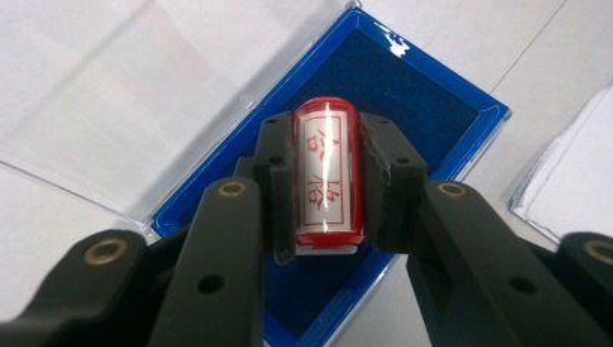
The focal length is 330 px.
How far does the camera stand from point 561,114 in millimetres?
149

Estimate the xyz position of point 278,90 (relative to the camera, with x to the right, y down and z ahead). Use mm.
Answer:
(-12, -35, 139)

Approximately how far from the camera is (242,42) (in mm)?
166

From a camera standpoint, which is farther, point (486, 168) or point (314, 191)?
point (486, 168)

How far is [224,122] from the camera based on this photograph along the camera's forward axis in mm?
156

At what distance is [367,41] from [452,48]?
0.151 ft

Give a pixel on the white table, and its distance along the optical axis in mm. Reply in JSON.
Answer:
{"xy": [57, 247], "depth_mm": 145}

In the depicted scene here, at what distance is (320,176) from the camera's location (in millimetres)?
101

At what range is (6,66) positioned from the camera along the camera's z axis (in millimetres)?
169

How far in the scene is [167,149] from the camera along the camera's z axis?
0.506 ft

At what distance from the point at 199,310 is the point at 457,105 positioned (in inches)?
5.07

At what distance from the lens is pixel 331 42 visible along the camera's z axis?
144 millimetres

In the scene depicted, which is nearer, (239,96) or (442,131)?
(442,131)

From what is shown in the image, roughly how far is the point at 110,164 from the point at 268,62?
0.091m

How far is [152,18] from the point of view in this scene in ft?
0.564

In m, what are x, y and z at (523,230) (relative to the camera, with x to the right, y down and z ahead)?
(0.091, 0.024, 0.138)

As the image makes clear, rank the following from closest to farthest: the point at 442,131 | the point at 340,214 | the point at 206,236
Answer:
1. the point at 206,236
2. the point at 340,214
3. the point at 442,131
